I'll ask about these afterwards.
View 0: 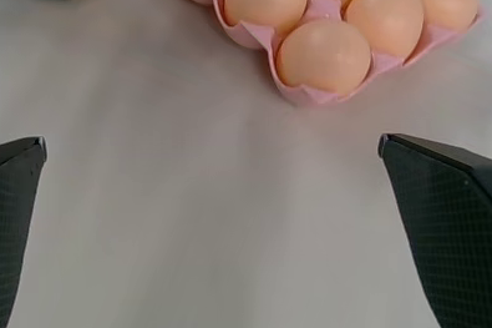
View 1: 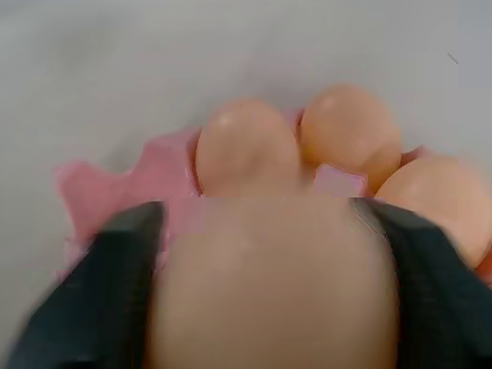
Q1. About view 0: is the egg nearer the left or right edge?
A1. Right.

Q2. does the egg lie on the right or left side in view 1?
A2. Right.

